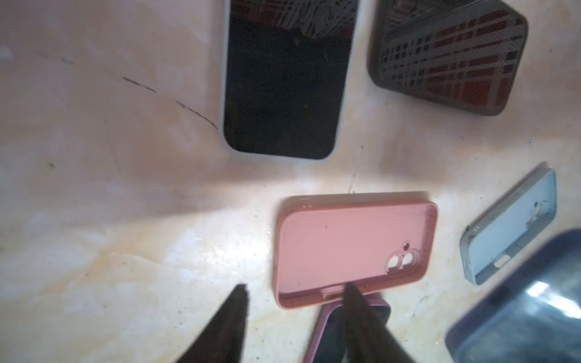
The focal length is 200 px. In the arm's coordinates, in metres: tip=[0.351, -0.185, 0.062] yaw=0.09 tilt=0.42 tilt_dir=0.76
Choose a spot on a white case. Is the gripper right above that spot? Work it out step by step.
White case: pixel (283, 88)
Where the gripper would land: (267, 240)
Gap right in the image ~ 0.009 m
Gap up in the image ~ 0.092 m
Image right, in the arm's axes = (cos(yaw), sin(yaw)) = (cos(0.09), sin(0.09)) = (0.996, 0.090)
Image up, in the arm's axes = (-sin(yaw), cos(yaw)) = (-0.090, 0.996)
Move = gap right * image right + gap up * image up = 0.009 * (0.996, 0.090) + 0.092 * (-0.090, 0.996) = (0.001, 0.092) m
Goal = tip + move = (0.351, -0.185) + (0.001, 0.092) = (0.352, -0.093) m
Length of the move = sqrt(0.001**2 + 0.092**2) = 0.092 m
Lined up (within 0.02 m)? 0.092 >= 0.02, so no
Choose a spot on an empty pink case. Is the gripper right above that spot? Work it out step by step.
Empty pink case: pixel (346, 245)
Where the gripper would land: (267, 240)
Gap right in the image ~ 0.066 m
Gap up in the image ~ -0.016 m
Image right, in the arm's axes = (cos(yaw), sin(yaw)) = (cos(0.09), sin(0.09)) = (0.996, 0.090)
Image up, in the arm's axes = (-sin(yaw), cos(yaw)) = (-0.090, 0.996)
Move = gap right * image right + gap up * image up = 0.066 * (0.996, 0.090) + (-0.016) * (-0.090, 0.996) = (0.067, -0.010) m
Goal = tip + move = (0.351, -0.185) + (0.067, -0.010) = (0.418, -0.195) m
Length of the move = sqrt(0.067**2 + (-0.010)**2) = 0.068 m
Lined up (within 0.02 m)? 0.068 >= 0.02, so no
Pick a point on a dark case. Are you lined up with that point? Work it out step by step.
Dark case: pixel (449, 57)
Where the gripper would land: (267, 240)
Gap right in the image ~ 0.136 m
Gap up in the image ~ 0.120 m
Image right, in the arm's axes = (cos(yaw), sin(yaw)) = (cos(0.09), sin(0.09)) = (0.996, 0.090)
Image up, in the arm's axes = (-sin(yaw), cos(yaw)) = (-0.090, 0.996)
Move = gap right * image right + gap up * image up = 0.136 * (0.996, 0.090) + 0.120 * (-0.090, 0.996) = (0.125, 0.132) m
Goal = tip + move = (0.351, -0.185) + (0.125, 0.132) = (0.476, -0.053) m
Length of the move = sqrt(0.125**2 + 0.132**2) = 0.182 m
Lined up (within 0.02 m)? 0.182 >= 0.02, so no
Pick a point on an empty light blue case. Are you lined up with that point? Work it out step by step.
Empty light blue case: pixel (508, 230)
Where the gripper would land: (267, 240)
Gap right in the image ~ 0.298 m
Gap up in the image ~ -0.040 m, ignoring height (the point only appears above the landing spot because of the viewpoint)
Image right, in the arm's axes = (cos(yaw), sin(yaw)) = (cos(0.09), sin(0.09)) = (0.996, 0.090)
Image up, in the arm's axes = (-sin(yaw), cos(yaw)) = (-0.090, 0.996)
Move = gap right * image right + gap up * image up = 0.298 * (0.996, 0.090) + (-0.040) * (-0.090, 0.996) = (0.300, -0.013) m
Goal = tip + move = (0.351, -0.185) + (0.300, -0.013) = (0.651, -0.198) m
Length of the move = sqrt(0.300**2 + (-0.013)**2) = 0.300 m
Lined up (within 0.02 m)? 0.300 >= 0.02, so no
